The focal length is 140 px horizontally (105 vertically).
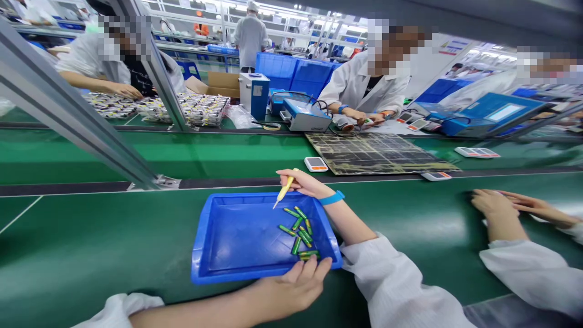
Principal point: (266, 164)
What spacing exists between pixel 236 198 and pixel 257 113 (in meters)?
0.578

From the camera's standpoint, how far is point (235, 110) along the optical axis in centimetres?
70.4

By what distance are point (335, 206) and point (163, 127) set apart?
767 mm

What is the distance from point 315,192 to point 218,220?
0.242m

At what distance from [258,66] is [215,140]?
203.5 centimetres

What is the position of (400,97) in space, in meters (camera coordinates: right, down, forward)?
(0.797, -0.534, 0.855)

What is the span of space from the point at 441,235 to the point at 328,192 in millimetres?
393

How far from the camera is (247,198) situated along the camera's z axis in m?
0.354

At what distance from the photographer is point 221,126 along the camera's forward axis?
0.636 meters

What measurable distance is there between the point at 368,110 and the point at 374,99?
0.315 feet

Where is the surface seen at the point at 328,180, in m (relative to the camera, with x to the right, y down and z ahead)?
(0.204, 0.067, 0.474)

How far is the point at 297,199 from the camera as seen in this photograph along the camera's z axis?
0.391 meters

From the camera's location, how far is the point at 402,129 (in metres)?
0.896

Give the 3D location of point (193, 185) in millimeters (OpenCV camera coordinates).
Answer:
(-212, 79, 414)

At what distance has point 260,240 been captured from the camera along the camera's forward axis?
31.5 centimetres

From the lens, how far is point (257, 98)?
2.125ft

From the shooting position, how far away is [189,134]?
615mm

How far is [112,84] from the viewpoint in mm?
651
